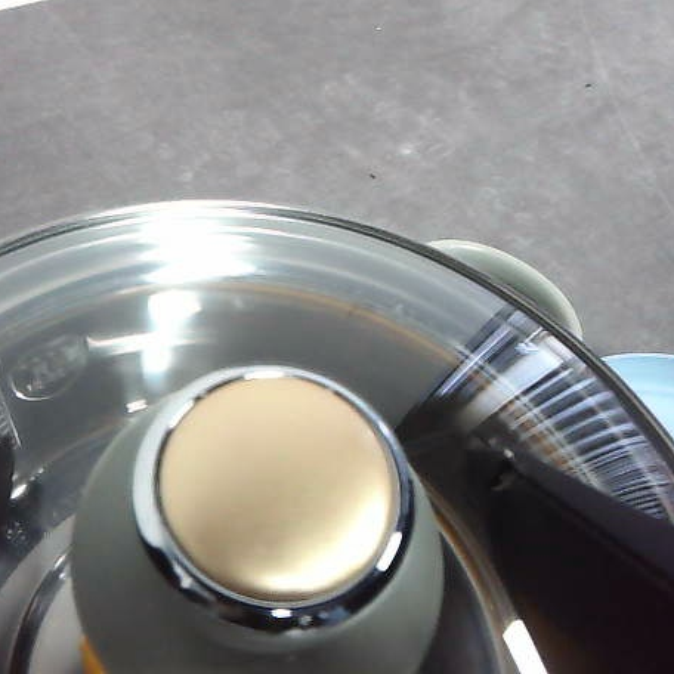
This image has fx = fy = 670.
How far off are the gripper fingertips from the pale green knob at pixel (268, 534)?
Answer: 3 cm
